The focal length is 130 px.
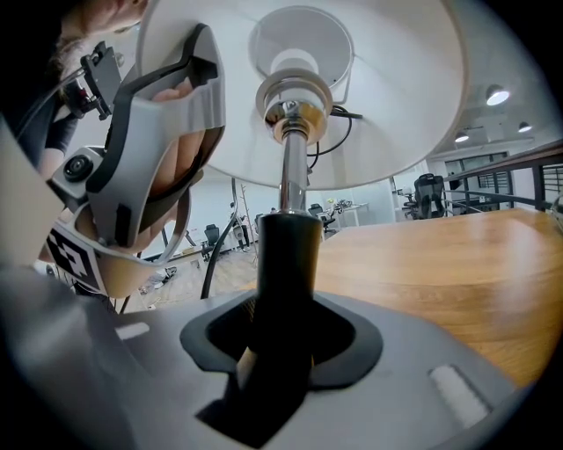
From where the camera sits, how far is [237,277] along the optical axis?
2.264 m

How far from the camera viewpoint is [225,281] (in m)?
2.155

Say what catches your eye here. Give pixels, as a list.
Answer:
- metal rod (294,170)

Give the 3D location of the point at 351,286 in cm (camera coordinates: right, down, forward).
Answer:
(13.0, 11.8, 22.1)

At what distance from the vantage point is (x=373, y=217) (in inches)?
109.51

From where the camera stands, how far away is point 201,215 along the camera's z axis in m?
3.773

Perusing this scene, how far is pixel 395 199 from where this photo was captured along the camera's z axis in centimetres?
266.1

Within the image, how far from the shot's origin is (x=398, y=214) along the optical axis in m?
2.596

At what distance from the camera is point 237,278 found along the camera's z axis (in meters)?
2.223

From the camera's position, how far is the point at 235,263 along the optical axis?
3.052 m
